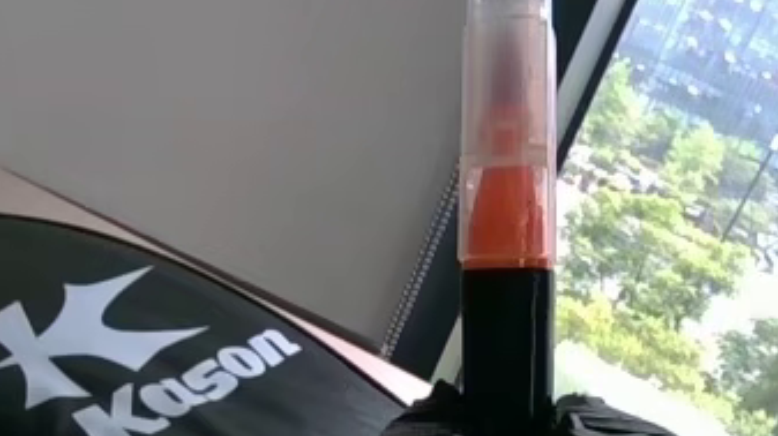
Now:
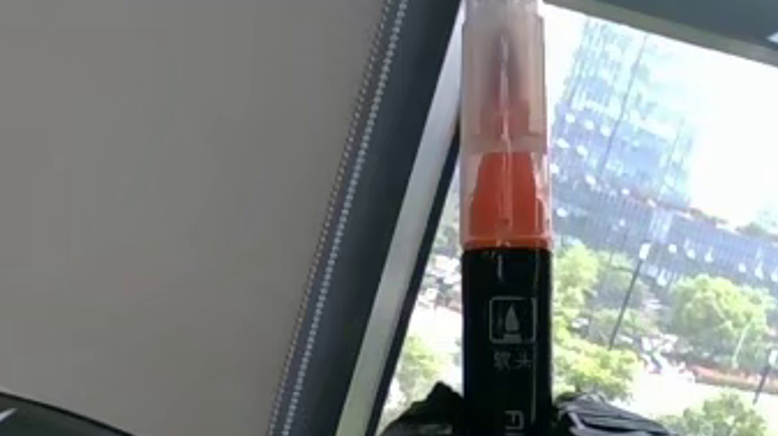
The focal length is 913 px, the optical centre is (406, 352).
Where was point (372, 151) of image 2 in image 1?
hidden
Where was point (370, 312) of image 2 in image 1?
hidden
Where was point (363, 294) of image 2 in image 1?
hidden
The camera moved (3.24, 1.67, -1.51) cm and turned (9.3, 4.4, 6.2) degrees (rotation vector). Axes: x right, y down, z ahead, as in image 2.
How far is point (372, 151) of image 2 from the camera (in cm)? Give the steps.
Match in image 1: hidden, so can't triangulate
Depth: about 72.3 cm
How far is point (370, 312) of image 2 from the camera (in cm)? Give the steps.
Match in image 1: hidden, so can't triangulate
Depth: about 74.7 cm
